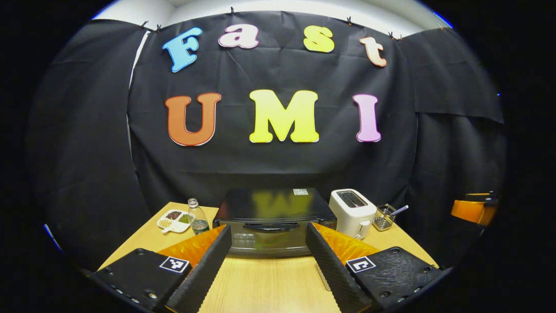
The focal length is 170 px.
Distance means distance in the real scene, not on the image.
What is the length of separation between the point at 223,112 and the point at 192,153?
26.2cm

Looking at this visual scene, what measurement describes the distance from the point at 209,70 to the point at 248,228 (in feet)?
2.568

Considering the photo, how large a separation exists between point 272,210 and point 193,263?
0.346m

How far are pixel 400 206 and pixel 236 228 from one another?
1.039 meters

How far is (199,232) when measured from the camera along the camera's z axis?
1.296 ft

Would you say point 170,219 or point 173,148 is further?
point 173,148

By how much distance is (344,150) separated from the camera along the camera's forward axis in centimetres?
76.8

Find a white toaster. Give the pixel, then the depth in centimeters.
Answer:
(352, 211), 43.2 centimeters

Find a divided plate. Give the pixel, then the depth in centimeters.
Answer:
(174, 220), 50.8 centimeters

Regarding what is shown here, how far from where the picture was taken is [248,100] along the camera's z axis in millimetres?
692

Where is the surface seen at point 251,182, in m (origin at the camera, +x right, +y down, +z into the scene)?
(-0.124, 0.136, 0.741)

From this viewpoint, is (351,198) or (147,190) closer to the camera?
(351,198)

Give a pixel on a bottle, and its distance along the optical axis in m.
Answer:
(197,217), 0.393 m

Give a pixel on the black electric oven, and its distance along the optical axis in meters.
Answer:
(274, 209), 0.410 meters

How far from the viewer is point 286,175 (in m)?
0.754

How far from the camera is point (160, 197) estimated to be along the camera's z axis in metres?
0.703

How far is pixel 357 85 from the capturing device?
733 millimetres

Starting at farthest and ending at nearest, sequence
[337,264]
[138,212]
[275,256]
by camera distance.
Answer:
[138,212] → [275,256] → [337,264]

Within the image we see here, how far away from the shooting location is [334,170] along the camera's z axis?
2.548 feet

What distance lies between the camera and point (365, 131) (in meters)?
0.762

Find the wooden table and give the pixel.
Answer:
(263, 291)

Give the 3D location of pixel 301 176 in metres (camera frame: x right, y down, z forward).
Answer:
(0.111, 0.106, 0.761)
